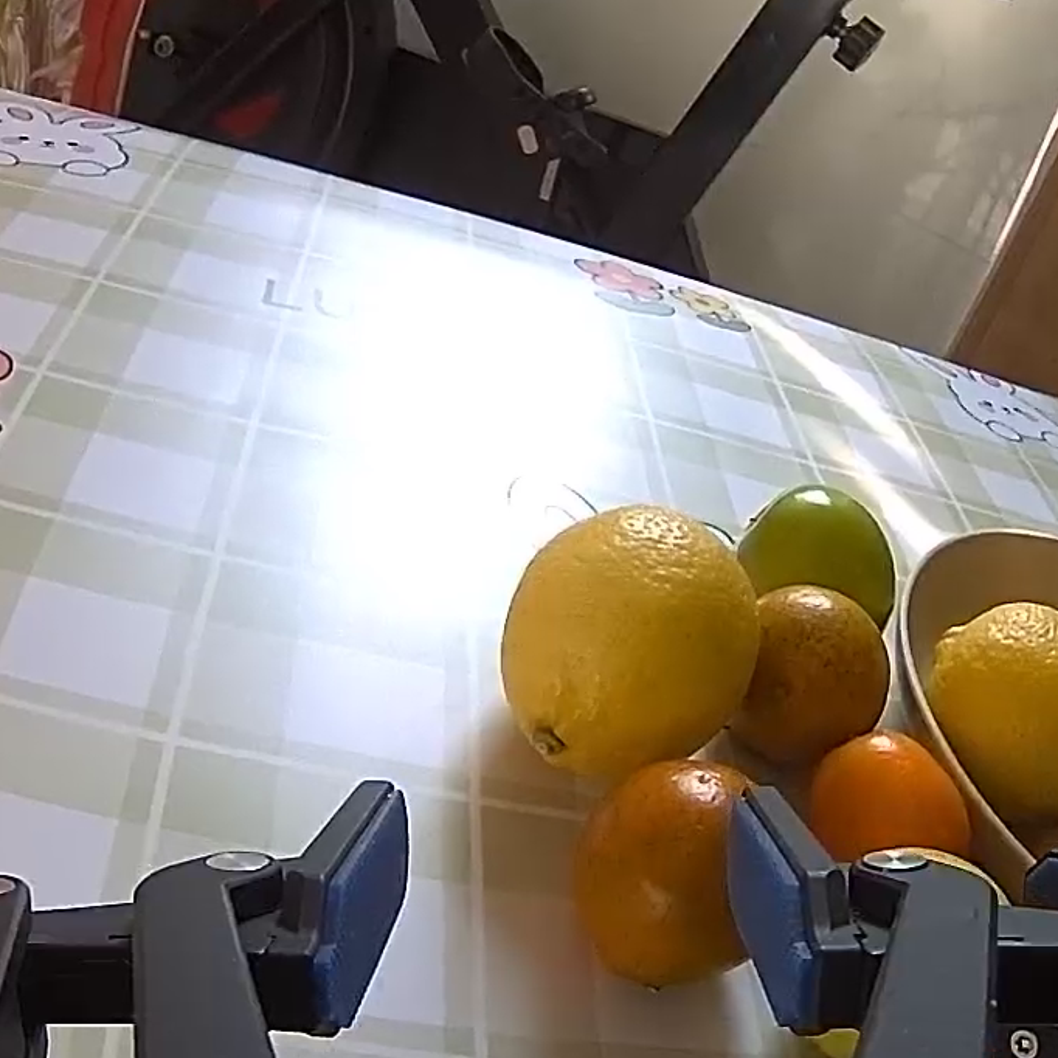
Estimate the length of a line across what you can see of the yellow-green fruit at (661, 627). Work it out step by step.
Physical size ≈ 5.5 cm
Edges: (501, 679), (754, 598)
Size in pixels = √((754 − 501)² + (679 − 598)²) = 266 px
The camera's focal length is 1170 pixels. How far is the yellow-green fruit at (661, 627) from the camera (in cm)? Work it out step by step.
Distance from the camera = focal length × physical size / size in pixels = 1170 × 5.5 / 266 = 24.2 cm
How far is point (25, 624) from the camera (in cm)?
23.1
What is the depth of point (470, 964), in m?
0.206
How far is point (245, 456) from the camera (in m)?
0.305
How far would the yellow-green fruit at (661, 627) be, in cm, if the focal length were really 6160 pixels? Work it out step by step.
Distance from the camera = focal length × physical size / size in pixels = 6160 × 5.5 / 266 = 127.4 cm
